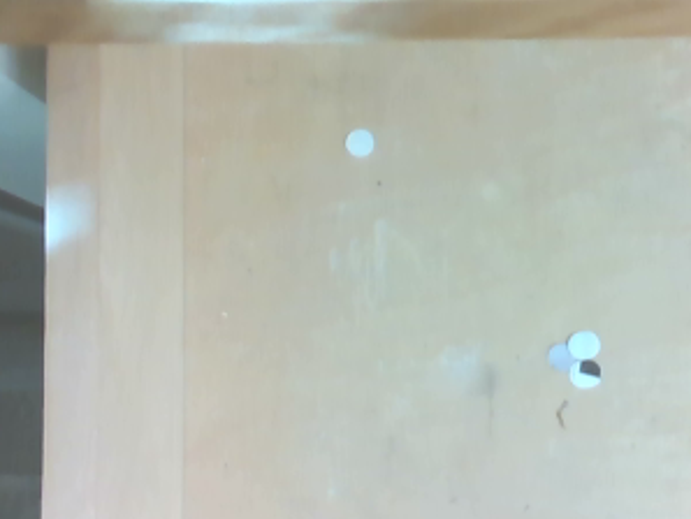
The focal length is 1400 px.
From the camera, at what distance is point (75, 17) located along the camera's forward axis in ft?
0.70

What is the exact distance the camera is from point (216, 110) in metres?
0.40

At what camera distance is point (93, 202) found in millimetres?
307

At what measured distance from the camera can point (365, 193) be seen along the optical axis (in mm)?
394

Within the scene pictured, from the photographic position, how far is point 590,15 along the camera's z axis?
204 mm

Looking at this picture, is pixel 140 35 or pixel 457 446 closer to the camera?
pixel 140 35

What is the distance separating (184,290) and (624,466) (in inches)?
5.18

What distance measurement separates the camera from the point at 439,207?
1.287 feet

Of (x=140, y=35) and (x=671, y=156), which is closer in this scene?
(x=140, y=35)

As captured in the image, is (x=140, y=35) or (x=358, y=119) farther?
(x=358, y=119)

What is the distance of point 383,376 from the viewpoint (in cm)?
39.1

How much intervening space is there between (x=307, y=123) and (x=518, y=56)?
0.06 metres

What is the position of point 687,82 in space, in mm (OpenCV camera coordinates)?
(96, -50, 389)

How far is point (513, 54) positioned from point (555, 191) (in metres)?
0.04

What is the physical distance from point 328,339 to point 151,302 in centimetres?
5.5

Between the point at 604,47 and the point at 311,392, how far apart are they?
0.418ft

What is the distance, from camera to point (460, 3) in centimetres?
20.4

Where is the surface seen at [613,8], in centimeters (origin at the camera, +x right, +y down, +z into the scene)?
(3.9, -3.7, 20.3)

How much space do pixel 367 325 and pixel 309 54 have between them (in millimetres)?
78

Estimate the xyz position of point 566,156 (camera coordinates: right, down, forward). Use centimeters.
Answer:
(6.2, -2.9, 39.0)

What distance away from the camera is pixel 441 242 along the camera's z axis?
15.42 inches

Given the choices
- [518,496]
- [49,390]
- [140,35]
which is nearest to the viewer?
[140,35]

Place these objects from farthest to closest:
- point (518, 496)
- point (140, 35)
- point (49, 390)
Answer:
point (518, 496), point (49, 390), point (140, 35)
